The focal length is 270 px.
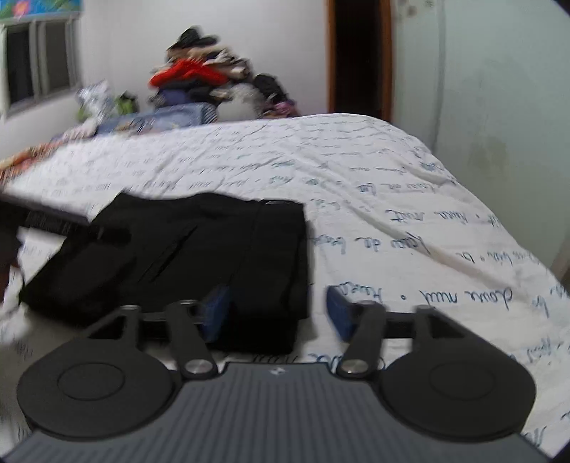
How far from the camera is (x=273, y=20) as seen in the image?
211.1 cm

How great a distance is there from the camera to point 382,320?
0.264 feet

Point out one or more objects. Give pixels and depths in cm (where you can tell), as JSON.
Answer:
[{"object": "dark doorway", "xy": [357, 57]}, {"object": "white bedspread", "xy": [392, 200], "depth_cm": 30.2}, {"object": "black pants", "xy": [185, 256]}]

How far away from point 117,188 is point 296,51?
2646mm

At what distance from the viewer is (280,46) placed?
7.480 ft

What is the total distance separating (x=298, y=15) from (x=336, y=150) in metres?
2.623

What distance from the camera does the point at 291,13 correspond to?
2.052 m

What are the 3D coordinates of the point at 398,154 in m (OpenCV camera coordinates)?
(0.208, -0.132, 0.413)

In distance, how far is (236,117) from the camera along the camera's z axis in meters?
2.149

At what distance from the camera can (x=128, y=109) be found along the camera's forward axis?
2.435m

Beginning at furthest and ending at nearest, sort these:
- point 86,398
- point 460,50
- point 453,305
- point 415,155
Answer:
1. point 460,50
2. point 415,155
3. point 453,305
4. point 86,398

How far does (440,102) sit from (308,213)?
889mm

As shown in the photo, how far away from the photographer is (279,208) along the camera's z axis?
274 mm

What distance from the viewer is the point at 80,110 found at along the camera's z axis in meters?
2.069

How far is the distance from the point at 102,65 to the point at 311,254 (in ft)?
11.922

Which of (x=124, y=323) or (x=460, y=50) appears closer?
(x=124, y=323)

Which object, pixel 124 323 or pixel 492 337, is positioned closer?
pixel 124 323

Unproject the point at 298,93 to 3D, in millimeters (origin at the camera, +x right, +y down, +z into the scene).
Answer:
(200, -1479, 2574)
